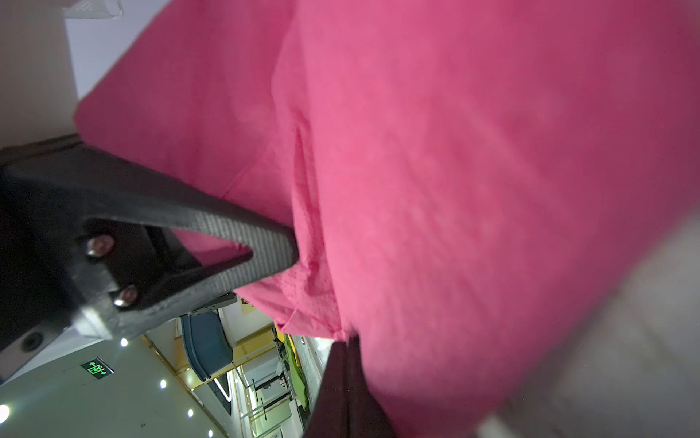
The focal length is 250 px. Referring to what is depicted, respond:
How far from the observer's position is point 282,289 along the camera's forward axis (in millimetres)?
104

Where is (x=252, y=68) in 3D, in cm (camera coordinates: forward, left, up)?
(6.7, 2.5, 3.6)

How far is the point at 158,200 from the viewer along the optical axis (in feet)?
0.246

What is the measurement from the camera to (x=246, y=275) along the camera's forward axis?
0.300 ft

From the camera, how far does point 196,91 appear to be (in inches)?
2.91

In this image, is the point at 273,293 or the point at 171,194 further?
the point at 273,293

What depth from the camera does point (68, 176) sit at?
0.071 metres

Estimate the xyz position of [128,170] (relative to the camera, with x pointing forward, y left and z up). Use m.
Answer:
(0.081, 0.071, 0.013)

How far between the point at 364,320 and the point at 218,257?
0.061 metres

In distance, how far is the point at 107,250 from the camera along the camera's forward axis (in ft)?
0.271

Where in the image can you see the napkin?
(454, 152)

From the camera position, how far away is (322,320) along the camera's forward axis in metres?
0.101

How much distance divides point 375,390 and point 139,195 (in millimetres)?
90

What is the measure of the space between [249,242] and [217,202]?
1.7cm

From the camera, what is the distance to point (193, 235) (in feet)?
0.308

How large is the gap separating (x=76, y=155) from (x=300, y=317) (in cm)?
9.3

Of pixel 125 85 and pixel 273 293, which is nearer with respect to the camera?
pixel 125 85
